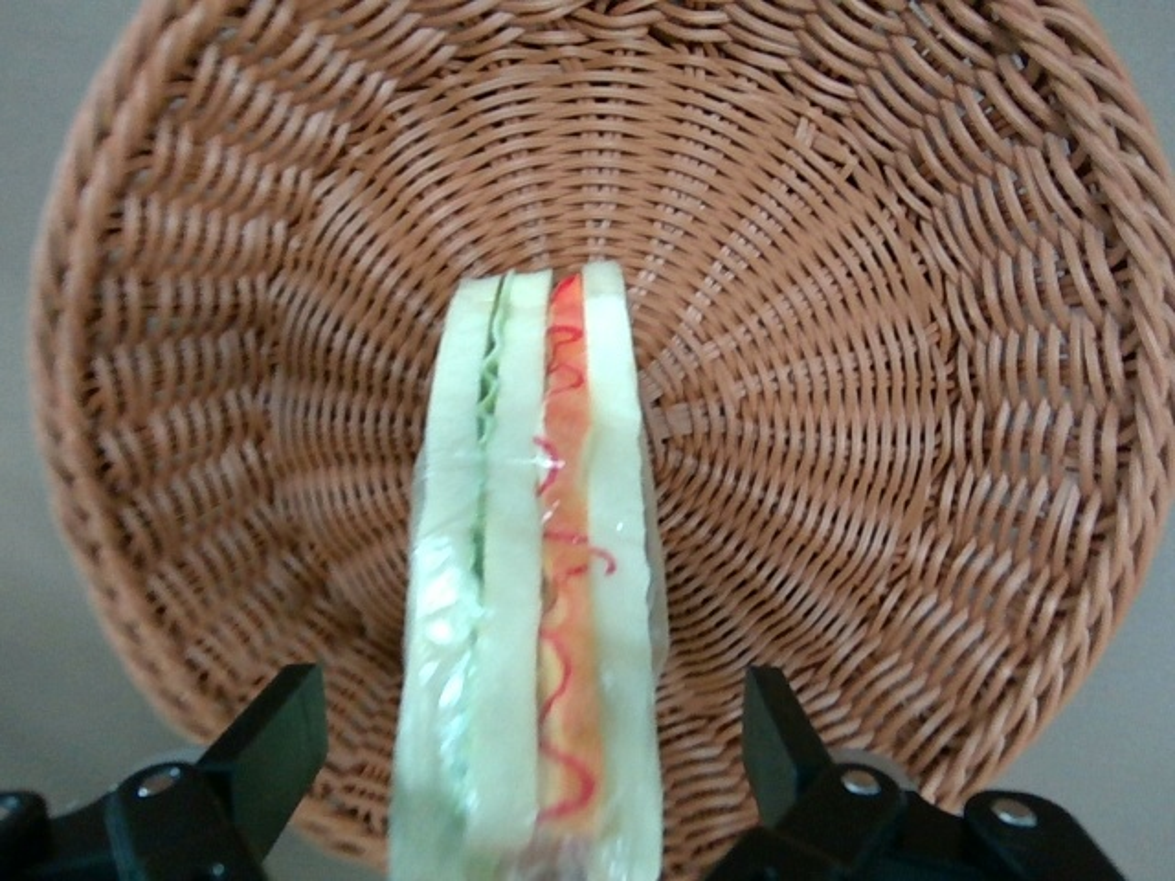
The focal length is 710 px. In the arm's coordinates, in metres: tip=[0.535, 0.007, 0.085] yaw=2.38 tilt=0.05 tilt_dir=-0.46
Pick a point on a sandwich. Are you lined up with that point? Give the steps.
Sandwich: pixel (533, 661)
Where the gripper would land: (539, 678)
Gap right in the picture ≈ 0.002 m
Gap up in the picture ≈ 0.016 m
Picture right, in the arm's axes = (cos(yaw), sin(yaw)) = (cos(2.38), sin(2.38)) = (-0.724, 0.690)
Picture up, in the arm's axes = (-sin(yaw), cos(yaw)) = (-0.690, -0.724)
Move = gap right × picture right + gap up × picture up = 0.002 × (-0.724, 0.690) + 0.016 × (-0.690, -0.724) = (-0.012, -0.010) m
Goal = tip + move = (0.535, 0.007) + (-0.012, -0.010) = (0.523, -0.003) m
Length of the move = √((-0.012)² + (-0.010)²) = 0.016 m
Lined up (within 0.02 m)? 0.016 < 0.02, so yes
